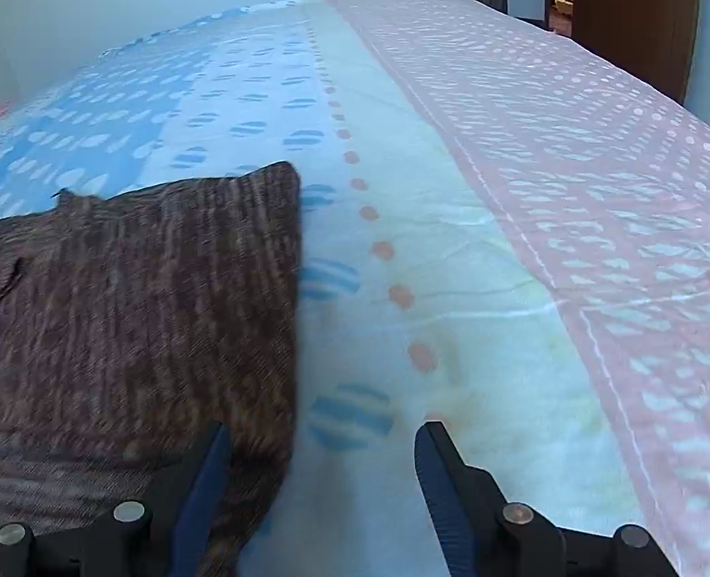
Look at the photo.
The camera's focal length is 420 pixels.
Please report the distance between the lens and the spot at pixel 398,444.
5.3 in.

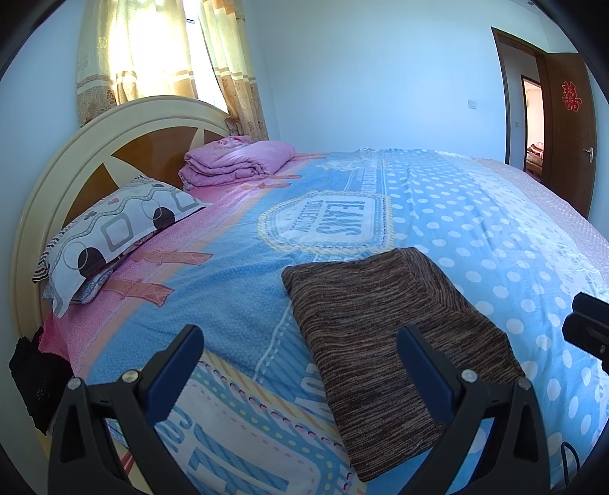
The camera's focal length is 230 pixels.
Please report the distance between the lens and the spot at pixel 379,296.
10.2 in.

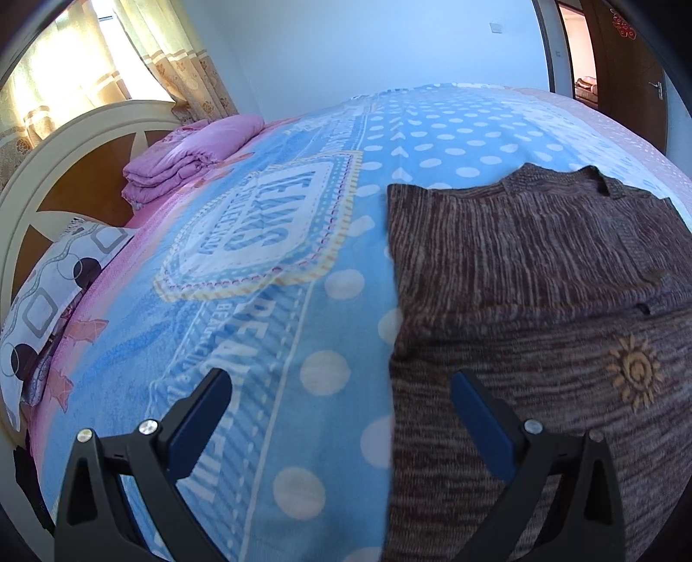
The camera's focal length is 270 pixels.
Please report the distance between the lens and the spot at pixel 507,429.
2.4 in.

